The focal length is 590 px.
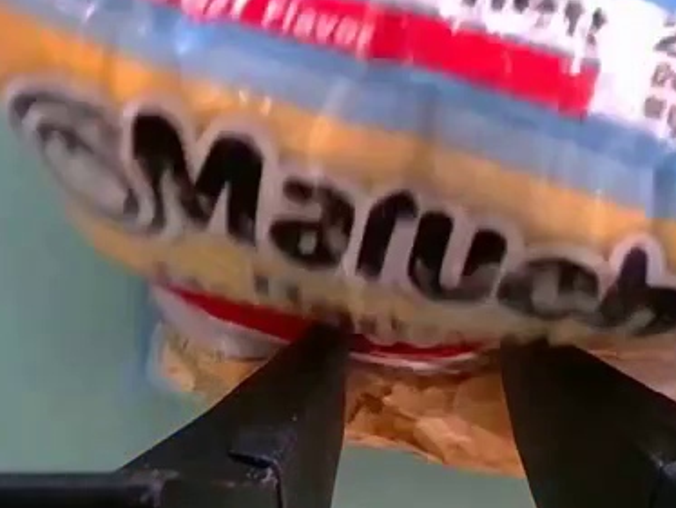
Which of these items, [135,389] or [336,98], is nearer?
[336,98]

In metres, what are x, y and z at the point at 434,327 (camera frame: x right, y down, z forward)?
(0.013, 0.010, 0.078)

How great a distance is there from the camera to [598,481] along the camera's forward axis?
2.75 inches

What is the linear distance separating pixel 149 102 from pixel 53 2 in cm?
1.5

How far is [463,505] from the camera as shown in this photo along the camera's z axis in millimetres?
132

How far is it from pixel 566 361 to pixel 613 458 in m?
0.019

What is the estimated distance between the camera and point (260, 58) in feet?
0.209

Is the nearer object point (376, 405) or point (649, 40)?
point (649, 40)

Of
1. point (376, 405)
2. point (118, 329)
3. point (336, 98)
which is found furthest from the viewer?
point (118, 329)

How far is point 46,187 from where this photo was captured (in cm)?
14.5

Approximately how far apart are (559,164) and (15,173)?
0.131 metres

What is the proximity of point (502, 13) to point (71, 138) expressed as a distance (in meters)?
0.051

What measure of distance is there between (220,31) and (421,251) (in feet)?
0.106

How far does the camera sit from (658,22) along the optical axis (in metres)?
0.064

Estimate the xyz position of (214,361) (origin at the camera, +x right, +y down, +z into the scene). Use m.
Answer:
(-0.022, 0.019, 0.107)

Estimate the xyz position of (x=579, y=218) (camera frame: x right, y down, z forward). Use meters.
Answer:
(0.026, -0.004, 0.061)

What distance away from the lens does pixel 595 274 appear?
0.063 metres

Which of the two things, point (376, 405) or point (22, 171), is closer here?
point (376, 405)

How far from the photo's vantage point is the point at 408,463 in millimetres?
134

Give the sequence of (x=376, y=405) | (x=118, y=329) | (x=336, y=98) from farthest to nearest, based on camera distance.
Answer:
1. (x=118, y=329)
2. (x=376, y=405)
3. (x=336, y=98)

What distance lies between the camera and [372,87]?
62 millimetres

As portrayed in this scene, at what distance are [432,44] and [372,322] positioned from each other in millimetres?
38

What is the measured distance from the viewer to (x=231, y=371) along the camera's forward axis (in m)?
0.106
